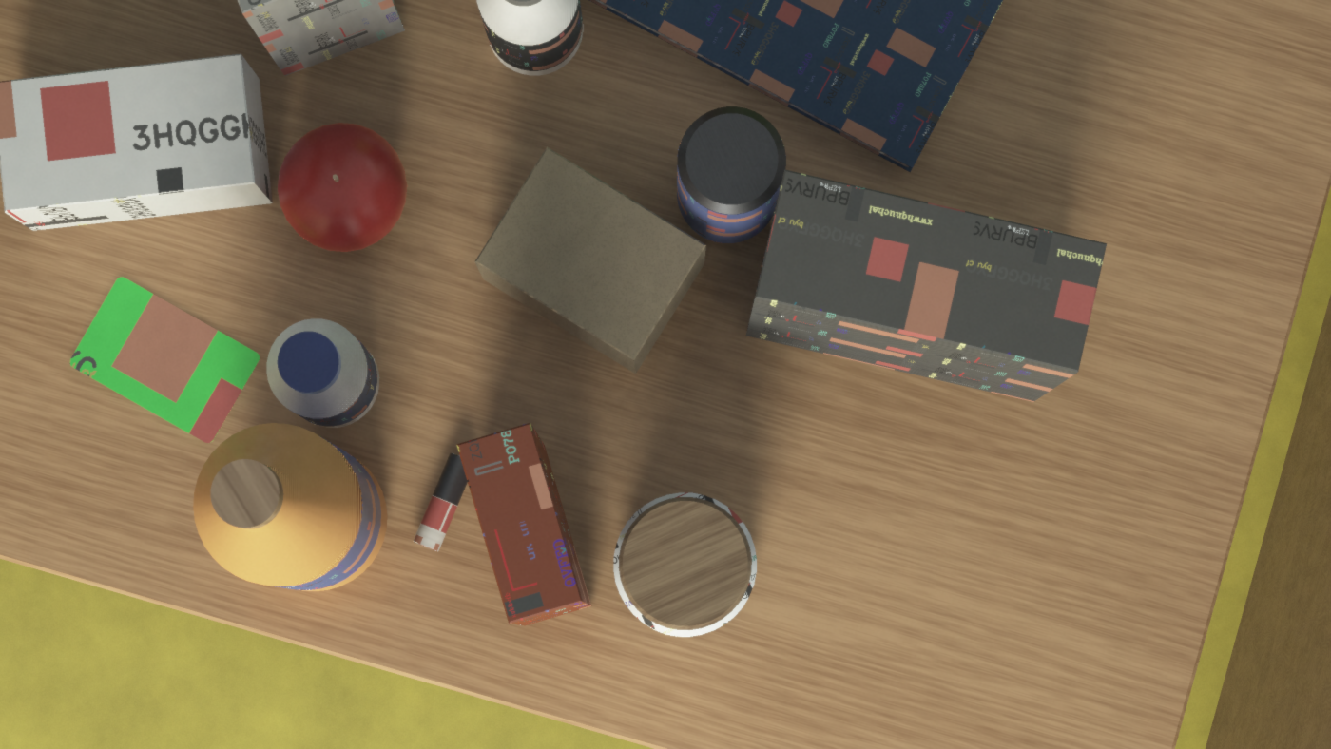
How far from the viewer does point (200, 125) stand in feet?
5.815

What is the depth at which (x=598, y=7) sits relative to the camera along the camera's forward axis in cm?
185.8

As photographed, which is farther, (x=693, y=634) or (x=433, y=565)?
(x=433, y=565)

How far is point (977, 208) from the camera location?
185.0 cm

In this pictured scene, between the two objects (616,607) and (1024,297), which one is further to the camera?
(616,607)

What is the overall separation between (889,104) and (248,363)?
1.181ft

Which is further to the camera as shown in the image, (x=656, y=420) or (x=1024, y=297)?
(x=656, y=420)

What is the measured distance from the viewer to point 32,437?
184.1 cm

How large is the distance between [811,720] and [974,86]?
1.122 ft

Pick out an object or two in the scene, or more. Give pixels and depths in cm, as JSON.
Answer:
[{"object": "card", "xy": [164, 359], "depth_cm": 184.3}, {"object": "box", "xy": [524, 525], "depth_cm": 164.8}]

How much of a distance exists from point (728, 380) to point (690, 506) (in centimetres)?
14.8

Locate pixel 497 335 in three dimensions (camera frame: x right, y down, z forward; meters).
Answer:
(-0.088, -0.021, 1.845)

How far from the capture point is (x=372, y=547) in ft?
5.864

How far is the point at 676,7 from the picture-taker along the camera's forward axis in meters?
1.840

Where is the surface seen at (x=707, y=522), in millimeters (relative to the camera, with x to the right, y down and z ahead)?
(20, 72, 1709)

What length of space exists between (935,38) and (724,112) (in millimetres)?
170

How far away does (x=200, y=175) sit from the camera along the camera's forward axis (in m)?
1.771

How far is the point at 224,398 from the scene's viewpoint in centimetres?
184.2
